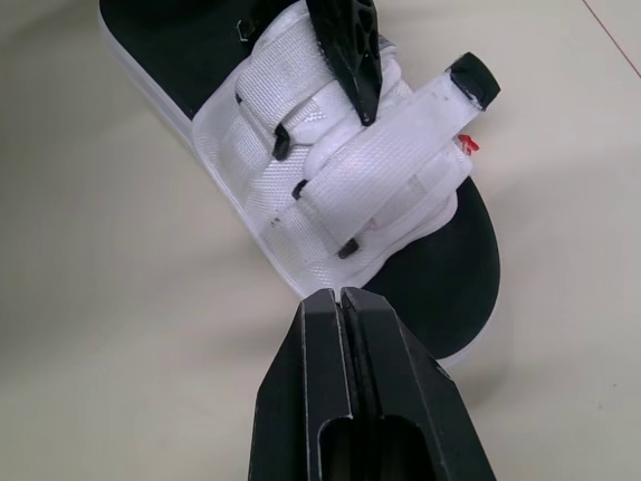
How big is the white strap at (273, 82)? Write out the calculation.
True size: about 3.2 cm
Edges: (248, 104), (317, 44)
Size in pixels = sqrt((317 - 248)^2 + (104 - 44)^2) = 91 px
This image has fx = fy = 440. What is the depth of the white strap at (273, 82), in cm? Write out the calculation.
Distance = focal length * true size / size in pixels = 440 * 3.2 / 91 = 15.5 cm
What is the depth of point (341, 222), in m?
0.153
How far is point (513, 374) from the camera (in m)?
0.186
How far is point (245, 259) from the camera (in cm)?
19.9
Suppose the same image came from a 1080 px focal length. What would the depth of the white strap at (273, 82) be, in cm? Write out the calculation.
Distance = focal length * true size / size in pixels = 1080 * 3.2 / 91 = 38.0 cm
